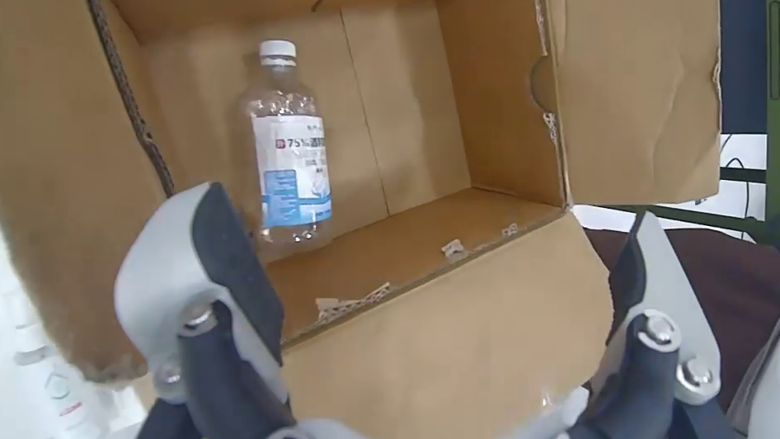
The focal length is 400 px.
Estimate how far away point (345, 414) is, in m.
0.239
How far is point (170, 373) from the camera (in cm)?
8.2
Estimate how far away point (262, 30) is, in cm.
35.8
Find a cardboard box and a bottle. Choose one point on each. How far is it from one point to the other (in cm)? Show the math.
Cardboard box: at (493, 78), depth ≈ 39.6 cm
Bottle: at (280, 109), depth ≈ 33.0 cm
Gap in the image plane ≈ 19.4 cm
Depth gap = 39.6 - 33.0 = 6.6 cm
Distance = √(gap in the image plane² + depth gap²) = √(19.4² + 6.6²) = 20.5 cm
